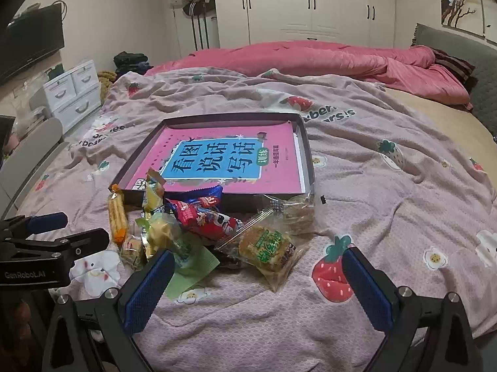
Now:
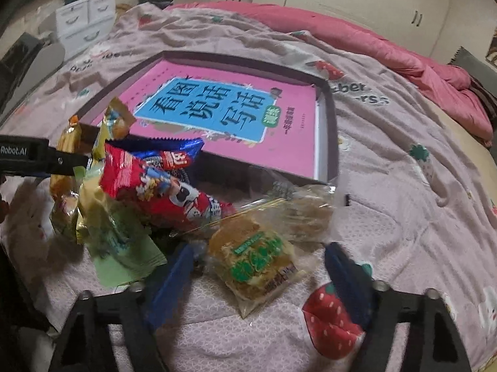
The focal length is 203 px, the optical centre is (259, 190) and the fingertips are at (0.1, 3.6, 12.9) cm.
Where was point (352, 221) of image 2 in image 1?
[335, 214]
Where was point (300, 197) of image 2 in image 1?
[288, 205]
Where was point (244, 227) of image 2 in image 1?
[256, 231]
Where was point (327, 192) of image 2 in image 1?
[305, 197]
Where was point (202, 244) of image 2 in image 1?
[235, 249]
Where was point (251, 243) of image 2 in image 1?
[263, 238]
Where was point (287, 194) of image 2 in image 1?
[280, 206]
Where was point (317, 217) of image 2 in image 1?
[303, 215]
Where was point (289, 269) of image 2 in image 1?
[290, 247]
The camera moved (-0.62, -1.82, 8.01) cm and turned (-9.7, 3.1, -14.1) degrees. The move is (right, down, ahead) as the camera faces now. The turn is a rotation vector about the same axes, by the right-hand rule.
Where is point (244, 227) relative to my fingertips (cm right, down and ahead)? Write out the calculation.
Match in image 1: (256, 231)
Lens distortion: small
Corrected for the turn = (256, 231) rotated by (9.7, -3.1, 14.1) degrees = (240, 193)
Parallax in y = 193 - 227 = -34 px
Pixels from centre = 193 - 190 = 3 px
Depth = (focal length * move down - pixels from centre * move ahead) / parallax = (203 * (-1.82) - 3 * 8.01) / (-34) = (-369.46 - 24.03) / (-34) = -393.49 / (-34) = 11.6 cm
Right of the camera = (x - centre x) * depth / focal length = (244 - 259) * 11.6 / 203 = -0.9 cm
Down from the camera = (y - centre y) * depth / focal length = (227 - 190) * 11.6 / 203 = 2.1 cm
Offset = (right, down, depth) - fingertips = (-0.9, 2.1, 11.6) - (0.1, 3.6, 12.9) = (-1.0, -1.5, -1.3) cm
Between the fingers? no
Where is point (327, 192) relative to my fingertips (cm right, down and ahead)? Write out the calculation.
Match in image 1: (305, 197)
Lens distortion: small
Corrected for the turn = (305, 197) rotated by (9.7, -3.1, 14.1) degrees = (295, 173)
Parallax in x = 295 - 327 = -32 px
Pixels from centre = 295 - 259 = 36 px
Depth = (focal length * move right - pixels from centre * move ahead) / parallax = (203 * (-0.62) - 36 * 8.01) / (-32) = (-125.86 - 288.36) / (-32) = -414.22 / (-32) = 12.9 cm
Right of the camera: about 4.5 cm
Down from the camera: about 0.1 cm
Offset = (right, down, depth) - fingertips = (4.5, 0.1, 12.9) - (0.1, 3.6, 12.9) = (4.4, -3.5, 0.0) cm
Between the fingers? no
